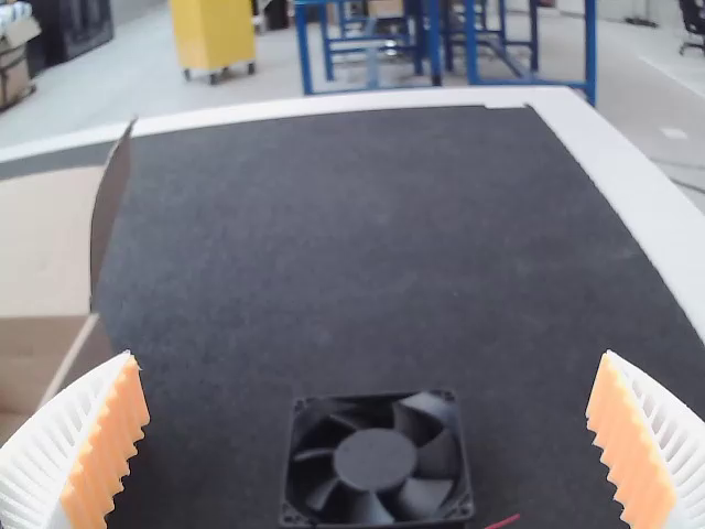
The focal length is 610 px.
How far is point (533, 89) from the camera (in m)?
1.03
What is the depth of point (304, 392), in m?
0.39
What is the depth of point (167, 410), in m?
0.38
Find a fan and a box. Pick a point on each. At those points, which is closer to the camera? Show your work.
Fan: pixel (379, 462), depth ≈ 29.6 cm
Box: pixel (43, 276), depth ≈ 34.4 cm
Compare the depths: 29.6 < 34.4
Answer: fan
